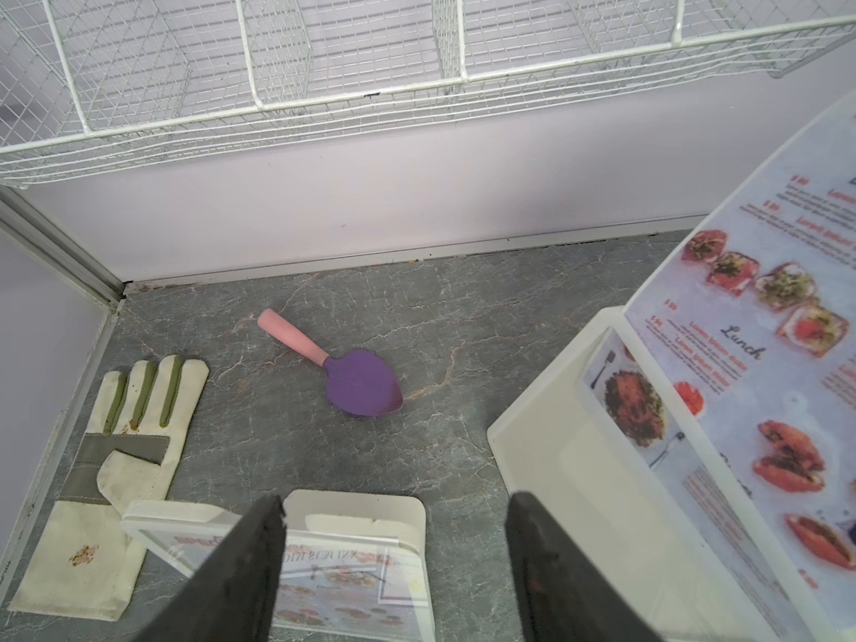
I need to point straight at the white menu holder @ (354, 588). How much left/right, how much up/down?
Answer: Left 19 millimeters / down 154 millimeters
Check the distance from my fingertips to the red-headed SPECIAL MENU sheet @ (769, 316).
Answer: Roughly 175 millimeters
Please report the left/right offset of the purple trowel @ (361, 381) from the gripper.
Answer: Left 29 millimeters
Compute the distance along the gripper's forward axis from the finger tips to the purple trowel @ (361, 381).
Answer: Roughly 296 millimeters
